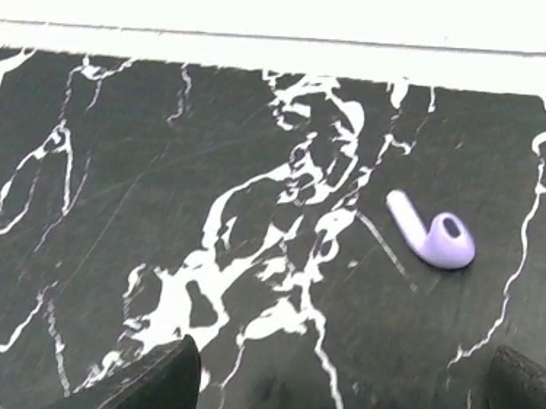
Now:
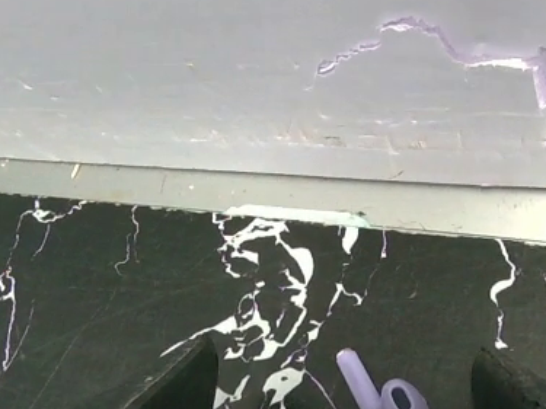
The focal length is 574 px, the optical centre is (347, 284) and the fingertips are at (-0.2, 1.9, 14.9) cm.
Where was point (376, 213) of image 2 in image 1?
[424, 73]
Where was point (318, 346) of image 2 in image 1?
[368, 190]
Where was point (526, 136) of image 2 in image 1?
out of view
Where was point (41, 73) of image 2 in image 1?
out of view
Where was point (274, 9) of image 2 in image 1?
out of view
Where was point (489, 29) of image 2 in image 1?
out of view
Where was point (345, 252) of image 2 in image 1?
[394, 107]
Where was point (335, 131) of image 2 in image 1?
out of view
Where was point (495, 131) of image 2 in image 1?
[543, 1]
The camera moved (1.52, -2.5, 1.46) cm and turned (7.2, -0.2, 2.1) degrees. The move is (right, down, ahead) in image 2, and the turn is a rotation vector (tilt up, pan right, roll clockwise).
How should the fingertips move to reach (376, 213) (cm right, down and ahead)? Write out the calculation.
Same point in image 1: (424, 73)
Lens distortion: small
Without the rotation = (424, 73) rotated by (-7.2, 0.2, -2.1) degrees = (417, 149)
Shift in y = 149 − 213 = -64 px
Pixels from centre = 149 − 284 = -135 px
Depth = (focal length × move down − pixels from centre × move ahead) ÷ shift = (574 × (-2.5) − (-135) × 1.46) ÷ (-64) = (-1435 − (-197.1)) ÷ (-64) = -1237.9 ÷ (-64) = 19.3 cm
Right of the camera = (x − centre x) × depth ÷ focal length = (376 − 347) × 19.3 ÷ 574 = 1.0 cm
Down from the camera = (y − centre y) × depth ÷ focal length = (213 − 284) × 19.3 ÷ 574 = -2.4 cm
From the fingertips = (right, down, depth) − fingertips = (1.0, -2.4, 19.3) − (-0.2, 1.9, 14.9) = (1.2, -4.3, 4.4) cm
Would the fingertips close on that exact spot? no
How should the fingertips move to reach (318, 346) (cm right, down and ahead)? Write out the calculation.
Same point in image 1: (368, 190)
Lens distortion: small
Without the rotation = (368, 190) rotated by (-7.2, 0.2, -2.1) degrees = (368, 262)
Shift in y = 262 − 346 = -84 px
Pixels from centre = 262 − 284 = -22 px
Depth = (focal length × move down − pixels from centre × move ahead) ÷ shift = (574 × (-2.5) − (-22) × 1.46) ÷ (-84) = (-1435 − (-32.12)) ÷ (-84) = -1402.88 ÷ (-84) = 16.7 cm
Right of the camera = (x − centre x) × depth ÷ focal length = (318 − 347) × 16.7 ÷ 574 = -0.8 cm
Down from the camera = (y − centre y) × depth ÷ focal length = (346 − 284) × 16.7 ÷ 574 = 1.8 cm
From the fingertips = (right, down, depth) − fingertips = (-0.8, 1.8, 16.7) − (-0.2, 1.9, 14.9) = (-0.6, -0.1, 1.8) cm
Would the fingertips close on that exact spot? maybe
